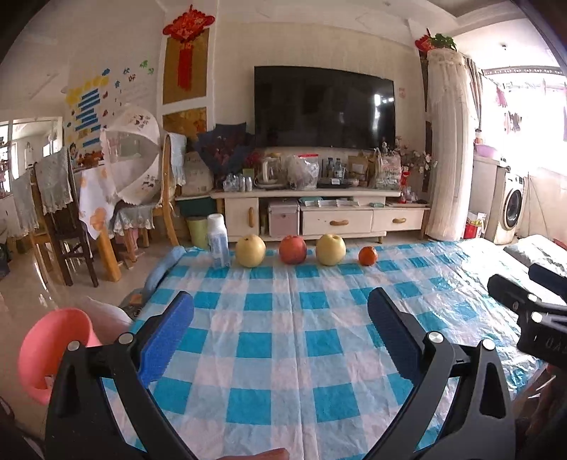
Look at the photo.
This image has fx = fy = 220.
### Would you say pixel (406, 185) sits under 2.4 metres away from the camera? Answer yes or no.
yes

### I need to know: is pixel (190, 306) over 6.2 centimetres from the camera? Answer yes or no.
yes

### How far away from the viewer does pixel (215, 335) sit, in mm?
333 millimetres

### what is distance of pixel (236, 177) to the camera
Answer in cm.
147.1 centimetres

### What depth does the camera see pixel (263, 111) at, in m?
1.526 metres

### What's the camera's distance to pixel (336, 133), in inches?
63.6 inches

